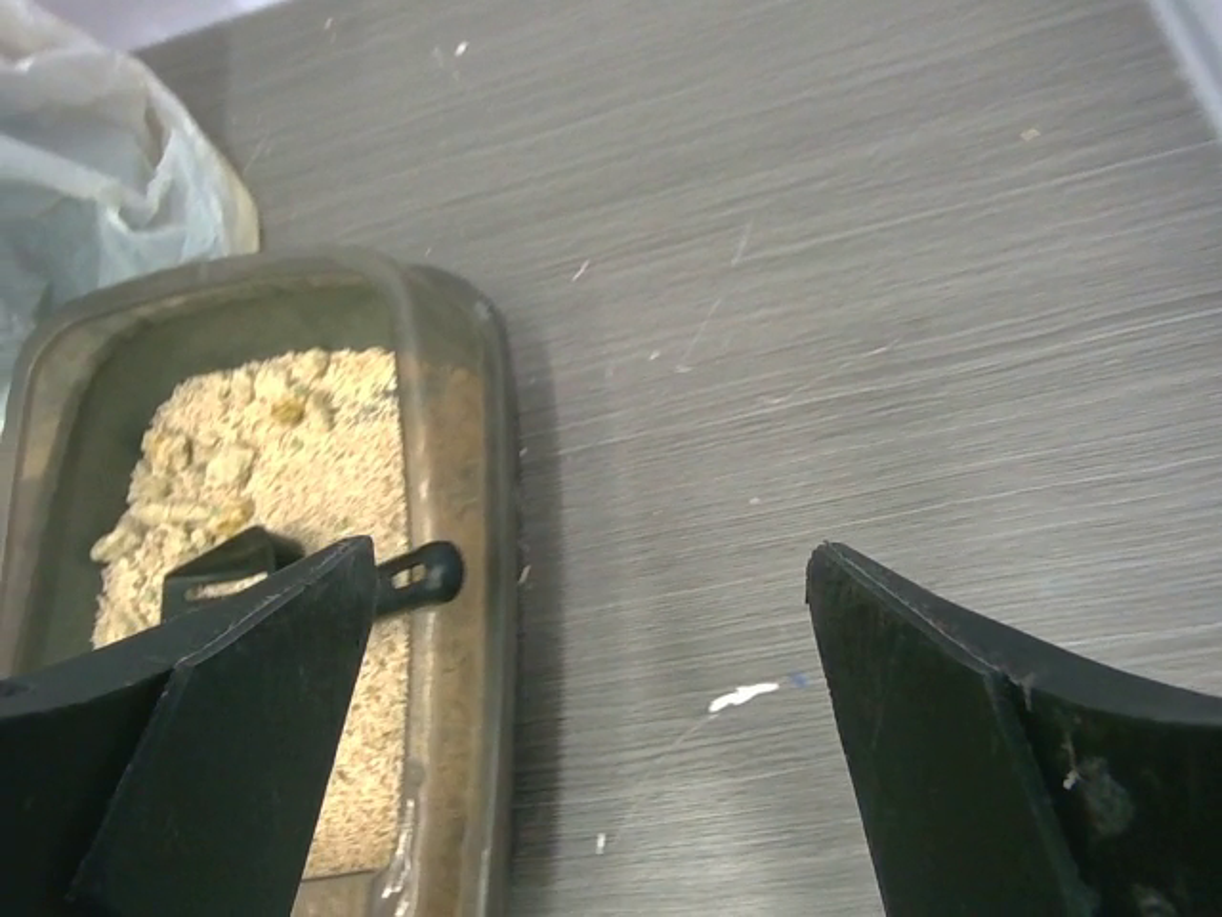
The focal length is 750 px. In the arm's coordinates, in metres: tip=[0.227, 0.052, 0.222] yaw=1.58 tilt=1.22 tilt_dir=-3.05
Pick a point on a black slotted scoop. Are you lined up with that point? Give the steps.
Black slotted scoop: at (422, 577)
Going straight down, the gripper lands at: (708, 656)
Error right in the image ≈ -0.089 m
Error up in the image ≈ 0.019 m
Image right, in the arm's axes = (cos(yaw), sin(yaw)) = (cos(1.58), sin(1.58)) = (-0.009, 1.000)
Image up, in the arm's axes = (-sin(yaw), cos(yaw)) = (-1.000, -0.009)
Move = error right * image right + error up * image up = -0.089 * (-0.009, 1.000) + 0.019 * (-1.000, -0.009) = (-0.018, -0.089) m
Goal = tip + move = (0.227, 0.052) + (-0.018, -0.089) = (0.209, -0.037) m
Length of the move = sqrt((-0.018)^2 + (-0.089)^2) = 0.091 m
Lined up (within 0.02 m)? 0.091 >= 0.02, so no
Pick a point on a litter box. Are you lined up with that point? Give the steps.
Litter box: at (104, 362)
Going straight down, the gripper lands at: (708, 656)
Error right in the image ≈ -0.309 m
Error up in the image ≈ 0.155 m
Image right, in the arm's axes = (cos(yaw), sin(yaw)) = (cos(1.58), sin(1.58)) = (-0.009, 1.000)
Image up, in the arm's axes = (-sin(yaw), cos(yaw)) = (-1.000, -0.009)
Move = error right * image right + error up * image up = -0.309 * (-0.009, 1.000) + 0.155 * (-1.000, -0.009) = (-0.152, -0.310) m
Goal = tip + move = (0.227, 0.052) + (-0.152, -0.310) = (0.075, -0.258) m
Length of the move = sqrt((-0.152)^2 + (-0.310)^2) = 0.345 m
Lined up (within 0.02 m)? 0.345 >= 0.02, so no
